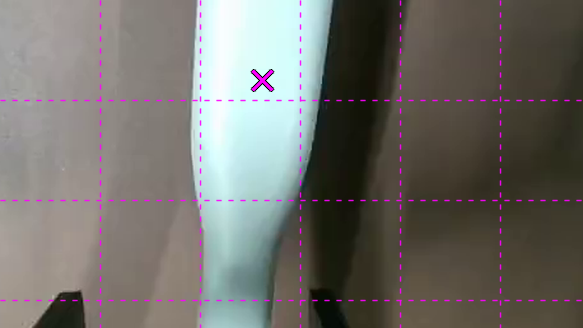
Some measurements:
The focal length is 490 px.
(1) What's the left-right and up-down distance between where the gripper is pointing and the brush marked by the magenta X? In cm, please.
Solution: 1.9 cm right, then 7.0 cm up
